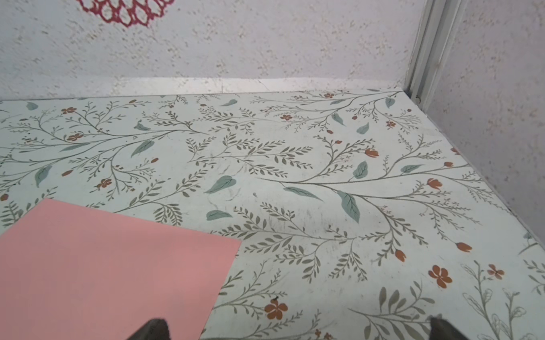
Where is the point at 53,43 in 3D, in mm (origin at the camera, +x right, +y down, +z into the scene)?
(-317, -172, 438)

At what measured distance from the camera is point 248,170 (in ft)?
0.976

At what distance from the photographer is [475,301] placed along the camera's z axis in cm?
17.7

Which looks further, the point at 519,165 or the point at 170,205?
the point at 519,165

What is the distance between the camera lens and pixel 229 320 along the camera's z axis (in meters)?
0.182

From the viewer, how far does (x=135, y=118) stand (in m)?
0.384

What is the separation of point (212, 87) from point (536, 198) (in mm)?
453

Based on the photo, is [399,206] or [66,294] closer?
[66,294]

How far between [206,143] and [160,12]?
0.217 m

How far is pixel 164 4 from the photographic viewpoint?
412 mm

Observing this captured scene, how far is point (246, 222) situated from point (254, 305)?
0.072 meters

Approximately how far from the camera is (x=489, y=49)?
1.067ft

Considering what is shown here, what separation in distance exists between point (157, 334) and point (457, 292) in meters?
0.200

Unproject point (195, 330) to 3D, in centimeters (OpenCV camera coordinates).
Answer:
(-4.9, 9.9, 17.9)

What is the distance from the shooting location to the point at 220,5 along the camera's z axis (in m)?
0.413

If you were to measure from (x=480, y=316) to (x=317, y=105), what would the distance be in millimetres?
304

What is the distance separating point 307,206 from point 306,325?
103 mm

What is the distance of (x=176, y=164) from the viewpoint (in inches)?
12.13

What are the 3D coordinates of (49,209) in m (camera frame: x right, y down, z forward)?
(-0.201, 0.034, 0.266)

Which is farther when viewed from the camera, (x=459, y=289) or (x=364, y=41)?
(x=364, y=41)

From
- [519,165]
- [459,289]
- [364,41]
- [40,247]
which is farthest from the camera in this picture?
[364,41]

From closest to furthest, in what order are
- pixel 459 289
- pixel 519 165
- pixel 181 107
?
pixel 459 289 < pixel 519 165 < pixel 181 107

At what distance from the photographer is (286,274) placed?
20.3 centimetres
